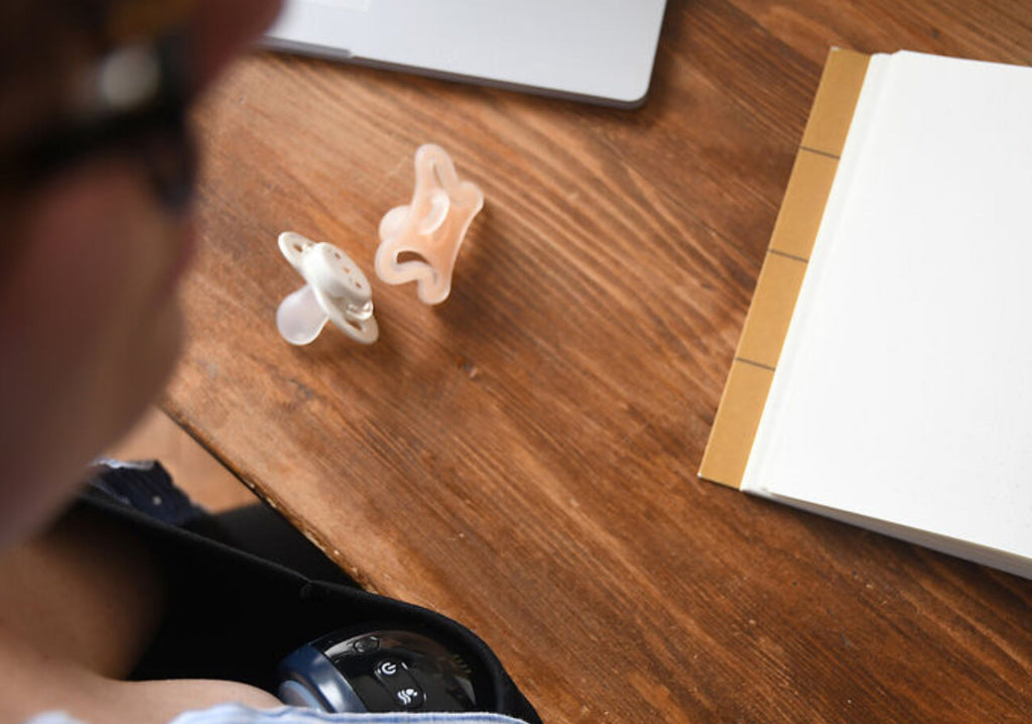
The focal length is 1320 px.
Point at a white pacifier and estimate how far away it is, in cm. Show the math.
Pixel: (325, 293)
Edge pixels: (287, 231), (362, 343)
Size in the image = √((362 - 287)² + (343 - 231)²) = 135 px
Physical size ≈ 4.3 cm
Distance = focal length · physical size / size in the image = 1320 · 4.3 / 135 = 42.0 cm
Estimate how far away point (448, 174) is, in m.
0.431
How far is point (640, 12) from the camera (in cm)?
44.2
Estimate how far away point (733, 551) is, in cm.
41.0
